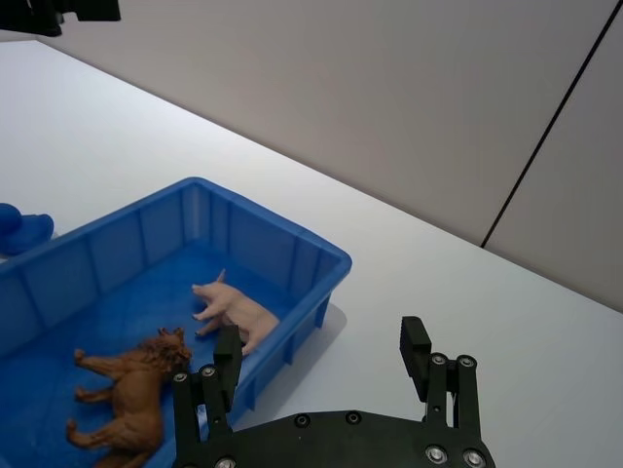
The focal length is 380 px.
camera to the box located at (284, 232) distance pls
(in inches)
13 in.

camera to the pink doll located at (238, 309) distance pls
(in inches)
12 in.

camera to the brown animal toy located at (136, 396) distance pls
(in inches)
9 in.

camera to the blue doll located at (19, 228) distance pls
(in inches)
13 in.

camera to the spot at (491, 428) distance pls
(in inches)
11 in.

